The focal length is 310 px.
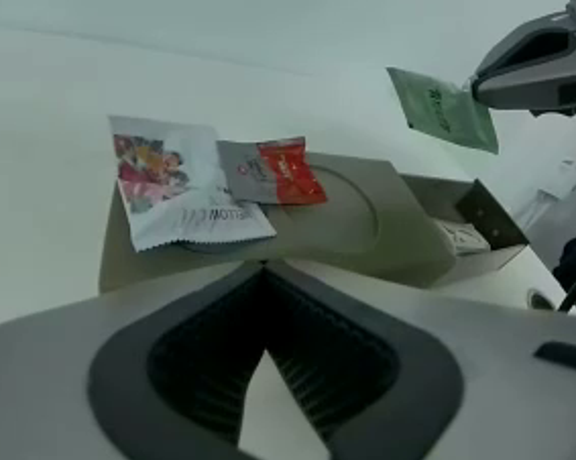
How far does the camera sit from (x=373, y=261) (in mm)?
210

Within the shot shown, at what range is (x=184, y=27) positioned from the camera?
382 millimetres

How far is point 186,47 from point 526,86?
1.501ft

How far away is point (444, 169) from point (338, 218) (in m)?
0.371

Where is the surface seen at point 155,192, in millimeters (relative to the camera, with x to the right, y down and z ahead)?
(-70, -17, 156)

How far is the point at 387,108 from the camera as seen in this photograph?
0.580 meters

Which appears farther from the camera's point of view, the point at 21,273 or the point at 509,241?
the point at 509,241

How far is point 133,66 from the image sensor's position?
0.340 metres

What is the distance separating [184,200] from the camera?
6.24 inches

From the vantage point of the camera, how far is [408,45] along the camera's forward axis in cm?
55.2

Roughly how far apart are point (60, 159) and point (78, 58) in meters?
0.194

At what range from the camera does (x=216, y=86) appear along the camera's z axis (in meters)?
0.388

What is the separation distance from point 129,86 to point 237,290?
0.335 m

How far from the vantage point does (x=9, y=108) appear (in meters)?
0.220

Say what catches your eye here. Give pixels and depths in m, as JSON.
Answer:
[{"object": "small packet", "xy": [442, 112], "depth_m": 0.202}]

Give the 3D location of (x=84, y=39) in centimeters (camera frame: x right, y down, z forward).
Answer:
(-30.4, -25.7, 33.2)

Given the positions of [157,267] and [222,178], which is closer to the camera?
[157,267]

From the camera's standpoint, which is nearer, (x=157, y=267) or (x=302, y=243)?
(x=157, y=267)
